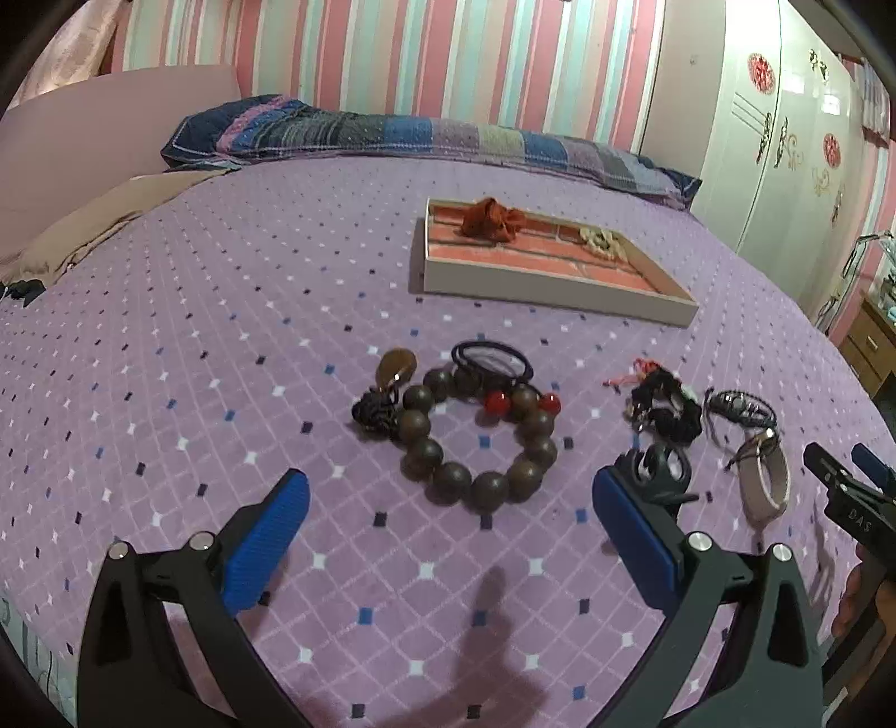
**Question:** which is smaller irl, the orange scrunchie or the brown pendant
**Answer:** The brown pendant

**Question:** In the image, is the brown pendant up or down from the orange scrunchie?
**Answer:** Down

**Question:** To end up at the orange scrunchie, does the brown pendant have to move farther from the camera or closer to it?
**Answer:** Farther

